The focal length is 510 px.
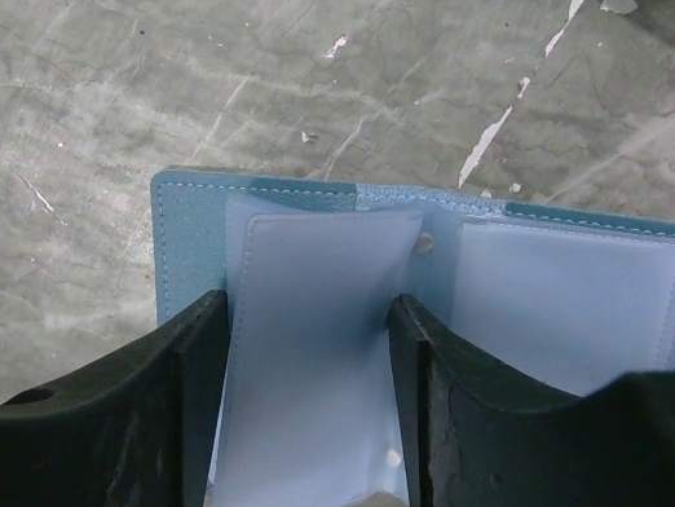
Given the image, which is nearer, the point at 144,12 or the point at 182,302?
the point at 144,12

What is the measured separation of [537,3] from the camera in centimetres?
13.1

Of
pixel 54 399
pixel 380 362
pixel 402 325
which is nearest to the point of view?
pixel 54 399

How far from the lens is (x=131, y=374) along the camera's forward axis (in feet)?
0.28

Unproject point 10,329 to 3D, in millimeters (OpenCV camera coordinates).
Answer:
(-104, 24, 160)

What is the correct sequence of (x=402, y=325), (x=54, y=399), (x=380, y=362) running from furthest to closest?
(x=380, y=362) > (x=402, y=325) > (x=54, y=399)

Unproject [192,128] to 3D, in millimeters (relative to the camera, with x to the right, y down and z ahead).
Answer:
(-41, -35, 141)

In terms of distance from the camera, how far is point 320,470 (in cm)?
15.2

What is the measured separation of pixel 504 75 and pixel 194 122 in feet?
0.28

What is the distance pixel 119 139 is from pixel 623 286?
5.89 inches

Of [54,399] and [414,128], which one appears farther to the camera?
[414,128]

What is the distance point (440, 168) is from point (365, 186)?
0.02m

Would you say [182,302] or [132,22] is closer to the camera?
[132,22]

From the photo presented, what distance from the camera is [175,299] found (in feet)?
0.51

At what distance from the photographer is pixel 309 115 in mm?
140

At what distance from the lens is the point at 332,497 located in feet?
0.52

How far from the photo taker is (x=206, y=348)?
4.76 inches

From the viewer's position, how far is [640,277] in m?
0.14

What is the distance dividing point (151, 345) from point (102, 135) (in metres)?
0.07

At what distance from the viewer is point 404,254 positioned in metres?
0.14

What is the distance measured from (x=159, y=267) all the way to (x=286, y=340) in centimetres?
4.8

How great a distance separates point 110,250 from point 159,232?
0.66 inches

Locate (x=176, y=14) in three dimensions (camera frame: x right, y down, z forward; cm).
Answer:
(-4.3, -6.3, 13.2)
